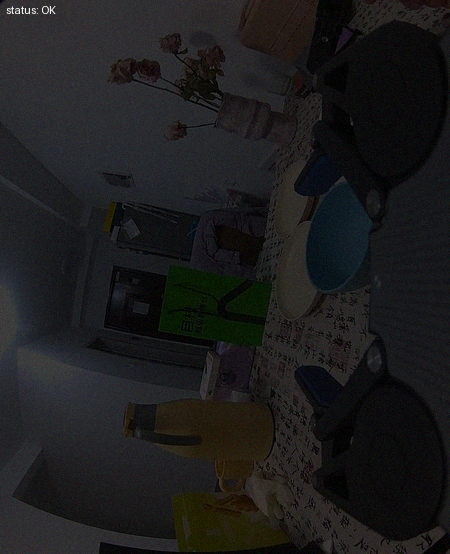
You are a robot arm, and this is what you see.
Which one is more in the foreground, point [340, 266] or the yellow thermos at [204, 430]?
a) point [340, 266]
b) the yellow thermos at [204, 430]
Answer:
a) point [340, 266]
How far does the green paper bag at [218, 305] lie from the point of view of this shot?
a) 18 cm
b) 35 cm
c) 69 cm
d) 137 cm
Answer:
c) 69 cm
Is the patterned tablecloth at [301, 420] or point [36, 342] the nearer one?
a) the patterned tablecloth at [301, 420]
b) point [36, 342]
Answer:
a) the patterned tablecloth at [301, 420]
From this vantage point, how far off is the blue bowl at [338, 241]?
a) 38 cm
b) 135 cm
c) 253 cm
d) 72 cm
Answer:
a) 38 cm
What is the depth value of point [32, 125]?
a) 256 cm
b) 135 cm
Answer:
b) 135 cm
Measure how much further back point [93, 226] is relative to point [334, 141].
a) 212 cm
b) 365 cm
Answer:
b) 365 cm
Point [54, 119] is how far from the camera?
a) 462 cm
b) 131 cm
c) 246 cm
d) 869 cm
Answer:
b) 131 cm
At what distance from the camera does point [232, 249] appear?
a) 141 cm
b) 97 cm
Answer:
a) 141 cm
